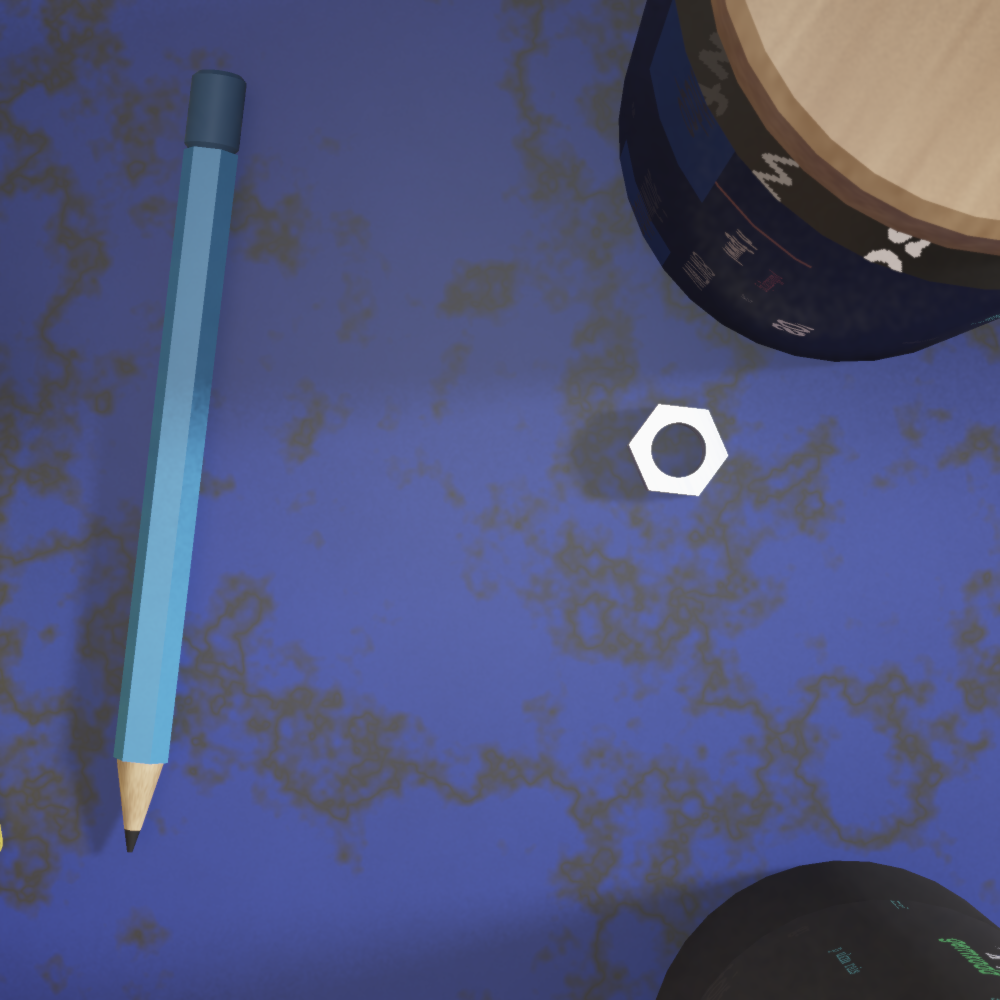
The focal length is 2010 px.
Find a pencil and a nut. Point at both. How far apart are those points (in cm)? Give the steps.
Pencil: pixel (177, 439), depth ≈ 37.3 cm
Nut: pixel (705, 436), depth ≈ 37.4 cm
Offset in the image plane ≈ 9.8 cm
Depth offset = 37.4 - 37.3 = 0.1 cm
Distance = sqrt(offset in the image plane^2 + depth offset^2) = sqrt(9.8^2 + 0.1^2) = 9.8 cm
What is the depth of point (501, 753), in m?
0.38
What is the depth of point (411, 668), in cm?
38.2
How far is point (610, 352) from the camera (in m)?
0.38
